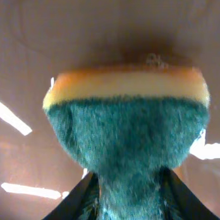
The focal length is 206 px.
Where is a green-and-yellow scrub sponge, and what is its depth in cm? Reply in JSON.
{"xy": [126, 131], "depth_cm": 6.6}
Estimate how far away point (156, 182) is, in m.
0.078
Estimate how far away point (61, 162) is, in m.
0.111
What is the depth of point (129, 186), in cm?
7.8
